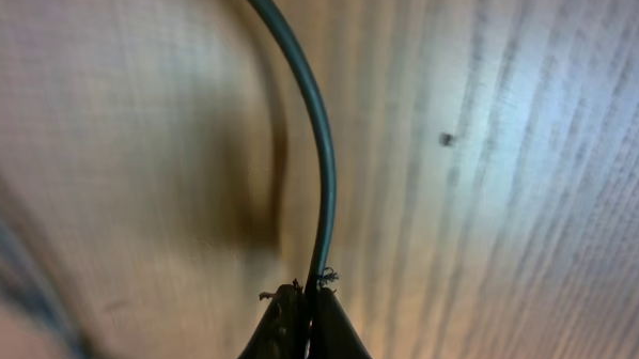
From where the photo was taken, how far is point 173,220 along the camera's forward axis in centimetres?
10.2

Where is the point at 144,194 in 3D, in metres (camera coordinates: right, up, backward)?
(-0.050, -0.004, -0.098)

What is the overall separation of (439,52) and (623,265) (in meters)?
0.11

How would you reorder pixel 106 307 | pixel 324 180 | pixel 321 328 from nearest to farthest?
1. pixel 321 328
2. pixel 324 180
3. pixel 106 307

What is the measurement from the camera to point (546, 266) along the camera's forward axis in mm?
121

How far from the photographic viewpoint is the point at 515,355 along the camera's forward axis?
142 millimetres

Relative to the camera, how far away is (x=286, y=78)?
8.7cm

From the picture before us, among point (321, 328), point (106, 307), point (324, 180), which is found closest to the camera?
point (321, 328)

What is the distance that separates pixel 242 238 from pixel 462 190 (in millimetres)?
69

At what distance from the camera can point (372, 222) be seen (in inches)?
4.23

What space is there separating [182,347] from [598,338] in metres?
0.16

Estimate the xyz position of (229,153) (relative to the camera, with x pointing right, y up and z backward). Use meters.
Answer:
(-0.025, 0.007, -0.094)

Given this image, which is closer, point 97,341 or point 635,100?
point 635,100

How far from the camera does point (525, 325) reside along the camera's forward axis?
0.439ft

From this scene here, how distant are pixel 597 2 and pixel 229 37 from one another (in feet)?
0.29

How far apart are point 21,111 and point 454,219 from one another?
12.4cm

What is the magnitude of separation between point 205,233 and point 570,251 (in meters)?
0.12

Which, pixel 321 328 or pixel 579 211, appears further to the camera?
pixel 579 211

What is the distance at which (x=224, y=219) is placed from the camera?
0.339 ft

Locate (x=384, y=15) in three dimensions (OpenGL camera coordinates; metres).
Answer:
(0.015, 0.039, -0.082)

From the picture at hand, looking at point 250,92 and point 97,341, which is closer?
point 250,92

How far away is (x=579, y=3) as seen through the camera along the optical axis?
8.4 centimetres

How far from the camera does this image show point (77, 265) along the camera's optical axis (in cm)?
10.7
